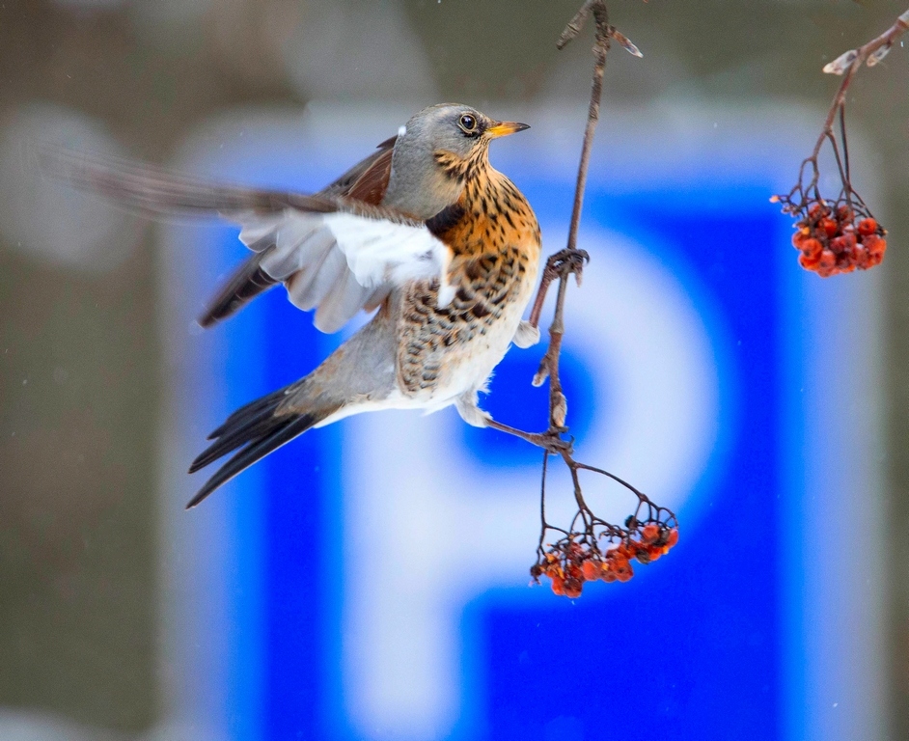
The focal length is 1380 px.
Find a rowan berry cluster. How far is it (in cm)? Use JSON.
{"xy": [602, 562], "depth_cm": 60.7}
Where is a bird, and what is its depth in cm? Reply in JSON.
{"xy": [368, 261], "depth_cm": 62.2}
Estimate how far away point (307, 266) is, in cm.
62.0
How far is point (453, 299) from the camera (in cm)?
65.4
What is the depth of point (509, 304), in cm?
66.9
